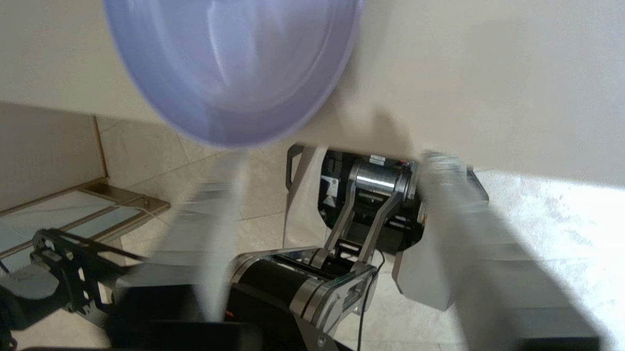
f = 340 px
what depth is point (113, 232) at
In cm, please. Depth: 147.5 centimetres.
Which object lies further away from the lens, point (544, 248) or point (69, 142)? It would be point (69, 142).
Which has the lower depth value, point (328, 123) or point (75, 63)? I'd say point (328, 123).
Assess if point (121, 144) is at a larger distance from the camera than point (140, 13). Yep.
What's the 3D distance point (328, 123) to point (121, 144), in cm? It's about 180.6 centimetres.
